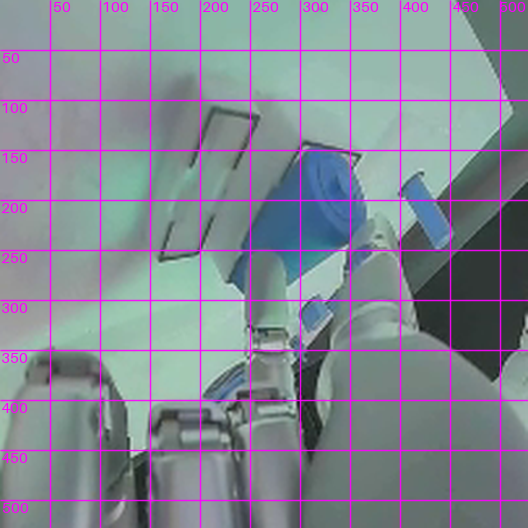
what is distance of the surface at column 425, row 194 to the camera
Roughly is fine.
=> about 21 cm
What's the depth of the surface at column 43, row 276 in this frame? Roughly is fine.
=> about 11 cm
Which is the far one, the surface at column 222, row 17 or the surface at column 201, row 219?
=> the surface at column 201, row 219
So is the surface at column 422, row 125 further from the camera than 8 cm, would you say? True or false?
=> true
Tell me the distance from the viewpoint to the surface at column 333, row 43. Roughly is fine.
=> about 11 cm
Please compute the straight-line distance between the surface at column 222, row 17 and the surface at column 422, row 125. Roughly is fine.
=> about 14 cm
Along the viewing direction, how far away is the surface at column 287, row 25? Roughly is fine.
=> about 10 cm
